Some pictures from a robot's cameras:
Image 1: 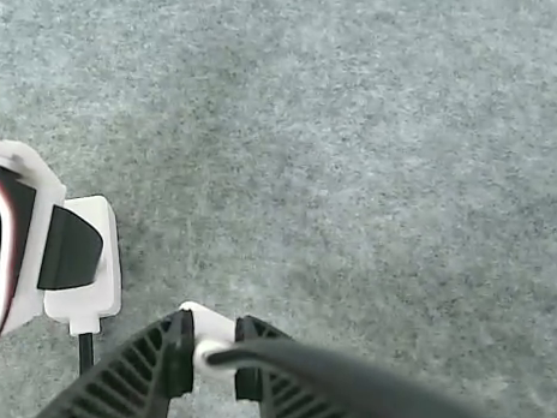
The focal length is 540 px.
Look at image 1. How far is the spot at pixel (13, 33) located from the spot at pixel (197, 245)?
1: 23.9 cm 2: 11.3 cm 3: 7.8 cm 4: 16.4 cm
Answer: 4
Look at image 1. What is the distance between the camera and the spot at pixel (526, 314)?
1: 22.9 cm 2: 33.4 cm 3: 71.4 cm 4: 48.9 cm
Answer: 1
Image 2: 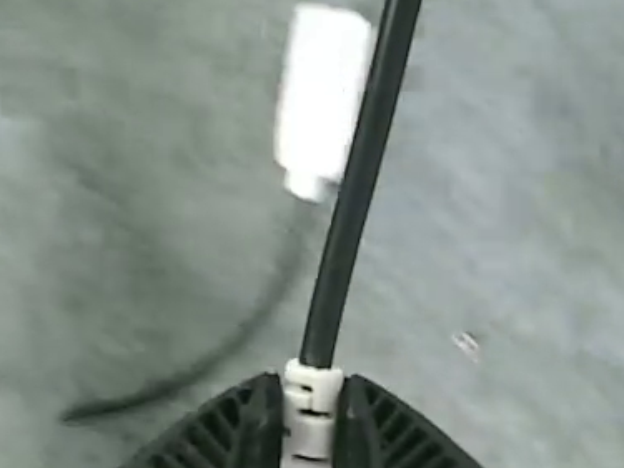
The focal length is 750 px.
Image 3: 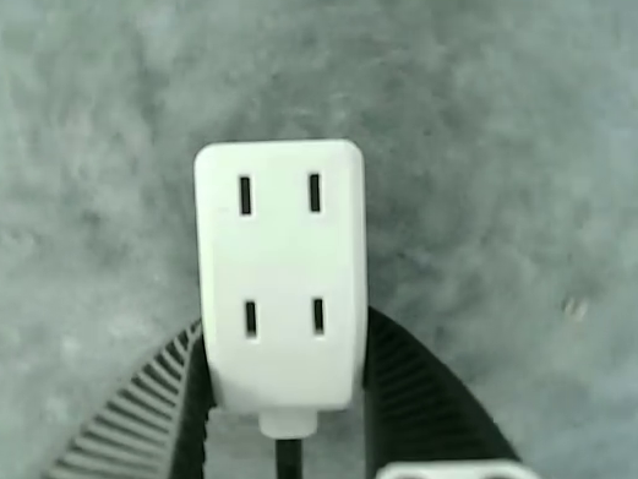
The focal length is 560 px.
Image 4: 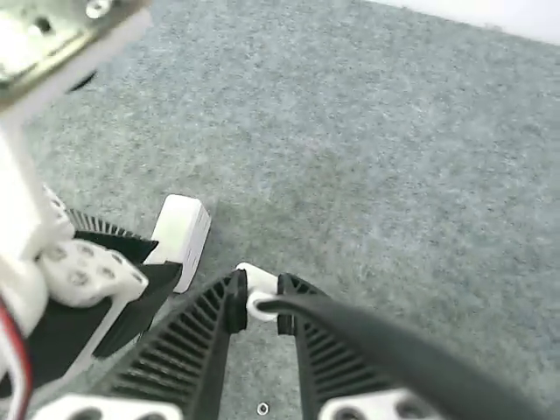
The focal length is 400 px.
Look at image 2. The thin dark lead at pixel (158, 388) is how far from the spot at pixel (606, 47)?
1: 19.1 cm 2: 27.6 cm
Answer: 1
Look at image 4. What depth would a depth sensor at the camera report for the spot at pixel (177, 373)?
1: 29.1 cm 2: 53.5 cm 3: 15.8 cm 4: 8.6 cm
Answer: 4
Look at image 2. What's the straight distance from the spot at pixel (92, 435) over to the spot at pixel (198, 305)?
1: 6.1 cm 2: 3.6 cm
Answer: 1
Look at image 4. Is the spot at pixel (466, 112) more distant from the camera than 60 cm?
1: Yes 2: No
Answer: 2
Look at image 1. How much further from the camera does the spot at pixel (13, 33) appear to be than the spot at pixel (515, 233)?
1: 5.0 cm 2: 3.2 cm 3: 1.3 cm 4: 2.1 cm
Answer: 1
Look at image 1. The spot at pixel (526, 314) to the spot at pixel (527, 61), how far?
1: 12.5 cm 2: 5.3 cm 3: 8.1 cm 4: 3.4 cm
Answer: 1
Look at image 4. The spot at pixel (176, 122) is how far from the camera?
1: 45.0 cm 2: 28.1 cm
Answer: 2
